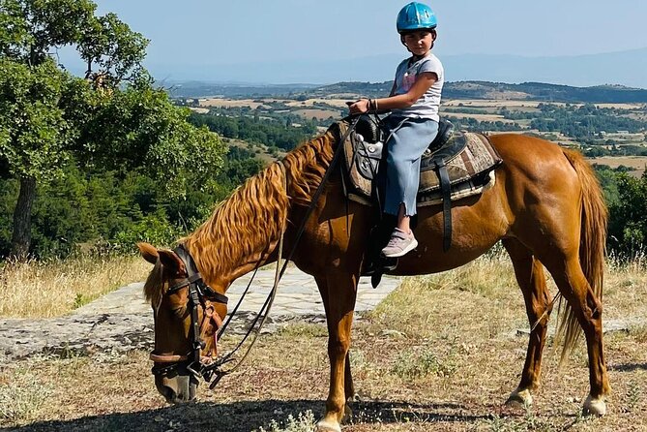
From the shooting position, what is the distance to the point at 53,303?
8.34 meters

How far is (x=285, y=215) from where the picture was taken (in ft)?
13.5

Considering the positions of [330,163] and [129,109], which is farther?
[129,109]

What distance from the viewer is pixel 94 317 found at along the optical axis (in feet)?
23.4

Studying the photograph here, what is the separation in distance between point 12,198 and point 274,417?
27.6 m

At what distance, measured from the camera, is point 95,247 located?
1290 cm

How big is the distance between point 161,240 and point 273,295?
10456mm

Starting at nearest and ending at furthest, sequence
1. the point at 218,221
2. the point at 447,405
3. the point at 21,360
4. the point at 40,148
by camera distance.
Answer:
the point at 218,221 → the point at 447,405 → the point at 21,360 → the point at 40,148

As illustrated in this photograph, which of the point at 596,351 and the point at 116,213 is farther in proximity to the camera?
the point at 116,213

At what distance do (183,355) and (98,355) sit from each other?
2.76m

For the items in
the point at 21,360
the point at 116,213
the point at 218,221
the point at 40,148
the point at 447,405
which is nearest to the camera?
the point at 218,221

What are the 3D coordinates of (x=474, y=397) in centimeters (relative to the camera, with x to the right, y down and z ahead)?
(109, 131, 505)

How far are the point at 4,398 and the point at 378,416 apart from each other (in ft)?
8.62

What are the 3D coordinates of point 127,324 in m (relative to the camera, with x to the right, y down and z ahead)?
(-1.94, 1.07, 6.92)

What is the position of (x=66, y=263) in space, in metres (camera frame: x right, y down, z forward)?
(-4.12, 0.77, 11.23)

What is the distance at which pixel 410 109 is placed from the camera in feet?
13.9

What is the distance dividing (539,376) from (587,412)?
501 millimetres

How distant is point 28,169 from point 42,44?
282cm

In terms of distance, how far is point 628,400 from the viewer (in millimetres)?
4727

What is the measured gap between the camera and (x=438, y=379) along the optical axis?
17.7 ft

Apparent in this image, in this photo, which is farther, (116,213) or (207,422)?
(116,213)

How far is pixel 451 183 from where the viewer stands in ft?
14.1

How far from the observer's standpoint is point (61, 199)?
108 ft
